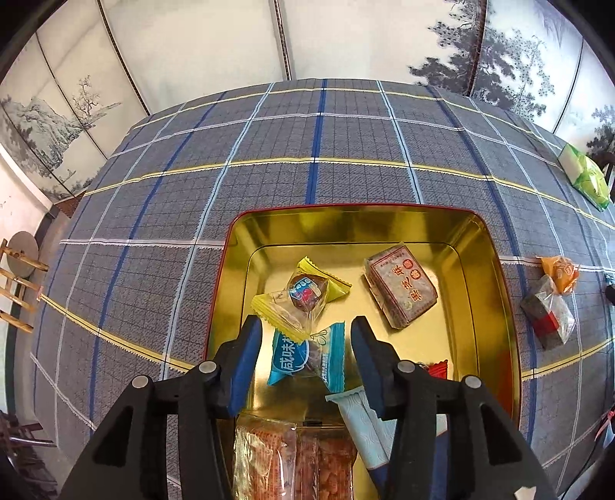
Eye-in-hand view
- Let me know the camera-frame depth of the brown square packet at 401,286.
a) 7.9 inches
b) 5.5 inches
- b) 5.5 inches
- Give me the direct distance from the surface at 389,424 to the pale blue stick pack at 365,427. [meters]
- 0.013 meters
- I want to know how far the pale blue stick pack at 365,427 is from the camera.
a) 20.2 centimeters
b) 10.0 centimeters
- b) 10.0 centimeters
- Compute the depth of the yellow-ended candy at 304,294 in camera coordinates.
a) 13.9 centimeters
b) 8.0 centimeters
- a) 13.9 centimeters
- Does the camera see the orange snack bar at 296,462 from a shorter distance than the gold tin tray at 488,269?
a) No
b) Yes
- b) Yes
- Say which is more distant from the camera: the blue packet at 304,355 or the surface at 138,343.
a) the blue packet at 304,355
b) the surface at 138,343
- b) the surface at 138,343
